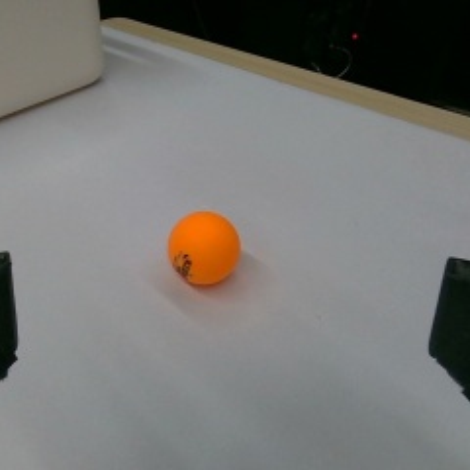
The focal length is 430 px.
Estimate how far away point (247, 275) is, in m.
0.239
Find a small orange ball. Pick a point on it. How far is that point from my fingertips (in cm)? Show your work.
Where the fingertips would meet: at (213, 259), depth ≈ 11.2 cm
Small orange ball: at (204, 247), depth ≈ 21.9 cm
Forward = object depth − fingertip depth = 21.9 − 11.2 = 10.7 cm
Right of the fingertips ≈ 0.4 cm
Down from the fingertips ≈ 0.0 cm
Total distance = √(forward² + right² + down²) = √(10.7² + 0.4² + 0.0²) = 10.7 cm
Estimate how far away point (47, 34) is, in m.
0.386
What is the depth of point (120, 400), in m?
0.188
